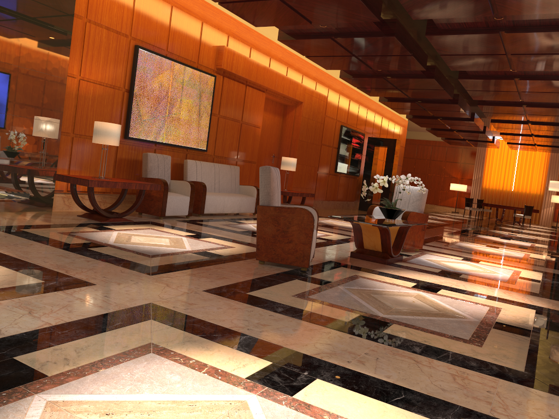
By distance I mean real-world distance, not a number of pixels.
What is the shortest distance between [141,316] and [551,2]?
5693 millimetres

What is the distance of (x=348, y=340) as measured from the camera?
9.17ft

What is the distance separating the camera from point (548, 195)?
23.6 metres

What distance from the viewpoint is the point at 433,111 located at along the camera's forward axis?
46.4ft

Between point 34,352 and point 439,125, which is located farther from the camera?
point 439,125

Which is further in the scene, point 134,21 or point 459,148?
point 459,148

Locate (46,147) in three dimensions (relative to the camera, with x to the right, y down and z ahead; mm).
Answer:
(-3055, -566, 6346)

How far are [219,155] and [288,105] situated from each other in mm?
3334

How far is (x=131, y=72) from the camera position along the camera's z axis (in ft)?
24.5

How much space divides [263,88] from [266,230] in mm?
6609

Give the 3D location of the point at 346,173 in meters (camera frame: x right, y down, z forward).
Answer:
(2.12, -0.52, 15.35)

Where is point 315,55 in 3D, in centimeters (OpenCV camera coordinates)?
(71, -264, 951)

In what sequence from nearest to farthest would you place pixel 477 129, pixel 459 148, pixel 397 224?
pixel 397 224
pixel 477 129
pixel 459 148

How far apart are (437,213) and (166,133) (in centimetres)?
1638

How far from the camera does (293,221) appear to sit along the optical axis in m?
4.61

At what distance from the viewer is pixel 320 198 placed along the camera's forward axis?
14.0m

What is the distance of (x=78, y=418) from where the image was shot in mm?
1632

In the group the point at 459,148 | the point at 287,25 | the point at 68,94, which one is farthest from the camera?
the point at 459,148

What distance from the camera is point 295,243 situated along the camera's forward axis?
4.61 m

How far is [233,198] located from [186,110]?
1.78m

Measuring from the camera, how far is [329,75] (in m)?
13.6

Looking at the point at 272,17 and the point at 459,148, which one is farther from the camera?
the point at 459,148

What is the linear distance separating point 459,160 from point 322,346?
25.2m
